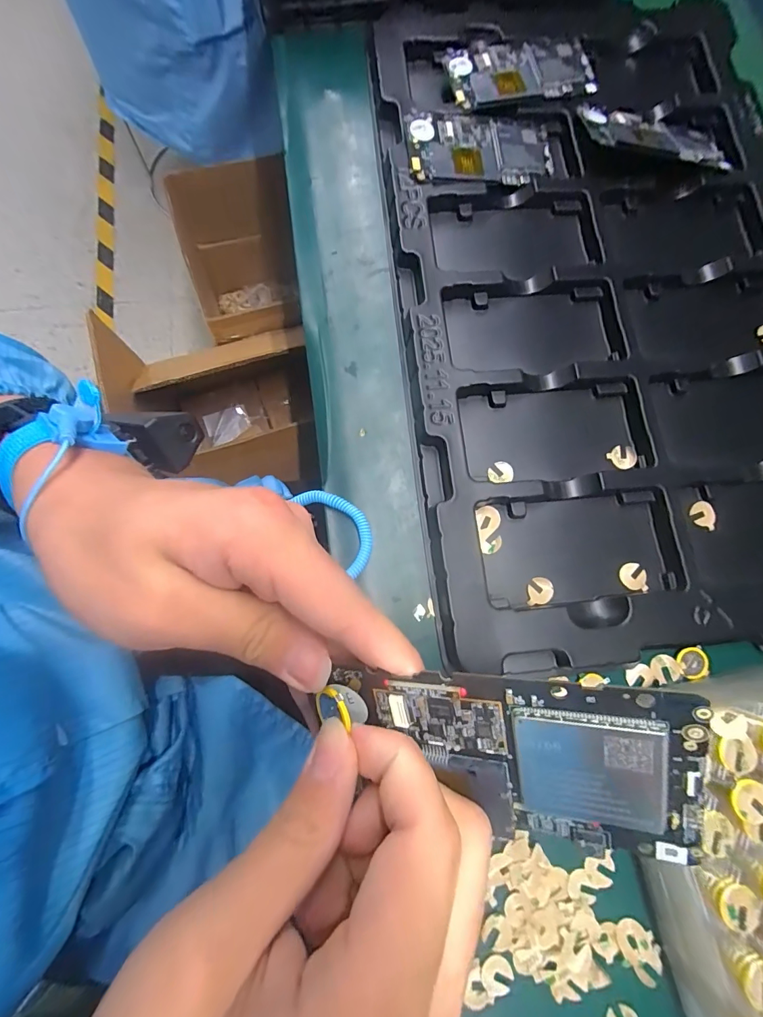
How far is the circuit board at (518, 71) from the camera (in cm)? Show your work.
Edges: (448, 78), (589, 62)
Actual size ~ 12.5 cm
Size in the image = sqrt((589 - 448)**2 + (78 - 62)**2) = 142 px
Focal length ~ 410 px
Depth = focal length * actual size / size in the image = 410 * 12.5 / 142 = 36.1 cm
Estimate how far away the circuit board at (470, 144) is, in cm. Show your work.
Edges: (406, 147), (551, 153)
Actual size ~ 12.1 cm
Size in the image = sqrt((551 - 406)**2 + (153 - 147)**2) = 145 px
Depth = focal length * actual size / size in the image = 410 * 12.1 / 145 = 34.2 cm
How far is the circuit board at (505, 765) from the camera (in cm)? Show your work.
Edges: (334, 680), (712, 717)
Actual size ~ 12.7 cm
Size in the image = sqrt((712 - 334)**2 + (717 - 680)**2) = 380 px
Depth = focal length * actual size / size in the image = 410 * 12.7 / 380 = 13.7 cm
